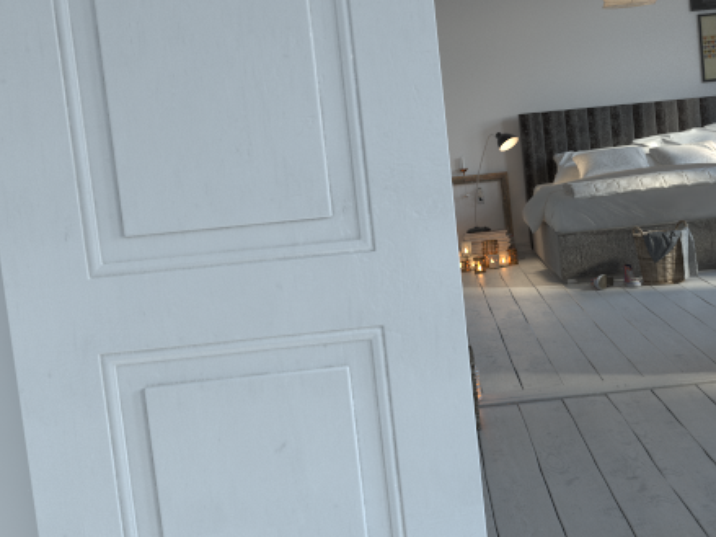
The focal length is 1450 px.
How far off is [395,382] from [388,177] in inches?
12.1

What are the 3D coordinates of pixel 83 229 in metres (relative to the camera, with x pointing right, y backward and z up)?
(-0.40, -2.18, 0.06)

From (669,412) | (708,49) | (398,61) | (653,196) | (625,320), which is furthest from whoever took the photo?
(708,49)

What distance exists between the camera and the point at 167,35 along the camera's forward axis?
84.5 inches

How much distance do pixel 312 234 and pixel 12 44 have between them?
502mm

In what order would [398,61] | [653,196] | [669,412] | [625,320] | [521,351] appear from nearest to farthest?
[398,61] → [669,412] → [521,351] → [625,320] → [653,196]

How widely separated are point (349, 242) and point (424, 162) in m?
0.16

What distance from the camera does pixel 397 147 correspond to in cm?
215

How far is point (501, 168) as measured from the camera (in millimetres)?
10796

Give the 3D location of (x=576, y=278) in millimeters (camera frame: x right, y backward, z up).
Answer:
(1318, -8658, -58)

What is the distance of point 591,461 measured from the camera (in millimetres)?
4322

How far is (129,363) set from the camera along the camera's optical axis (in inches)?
86.6

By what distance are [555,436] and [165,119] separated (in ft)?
9.22

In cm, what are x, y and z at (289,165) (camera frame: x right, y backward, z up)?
(-10, -216, 15)

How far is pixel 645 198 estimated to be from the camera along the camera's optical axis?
859 cm

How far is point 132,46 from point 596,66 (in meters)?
8.87

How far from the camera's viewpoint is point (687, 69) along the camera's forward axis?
10.7 metres

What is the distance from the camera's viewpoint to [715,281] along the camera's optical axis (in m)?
8.09

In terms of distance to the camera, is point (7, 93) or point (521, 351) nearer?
point (7, 93)

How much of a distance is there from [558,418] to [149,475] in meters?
2.93

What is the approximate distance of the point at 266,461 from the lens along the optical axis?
7.23 ft

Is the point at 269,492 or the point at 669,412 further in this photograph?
the point at 669,412
